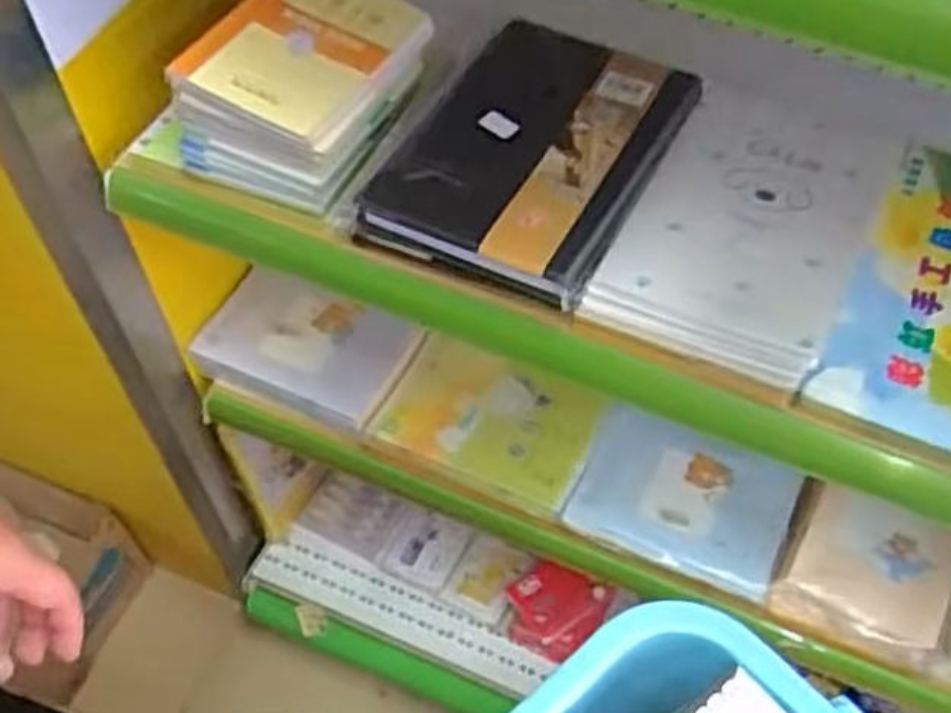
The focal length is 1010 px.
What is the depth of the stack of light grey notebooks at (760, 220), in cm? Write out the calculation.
Edge pixels: (789, 110), (689, 356)
True size ≈ 16.9 cm
Apparent size = √((789 - 689)² + (356 - 110)²) = 266 px
Distance = focal length · true size / apparent size = 1010 · 16.9 / 266 = 64.2 cm
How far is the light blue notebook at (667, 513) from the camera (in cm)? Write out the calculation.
Edge pixels: (582, 461), (786, 538)
True size ≈ 18.7 cm
Apparent size = √((786 - 582)² + (538 - 461)²) = 218 px
Distance = focal length · true size / apparent size = 1010 · 18.7 / 218 = 86.6 cm
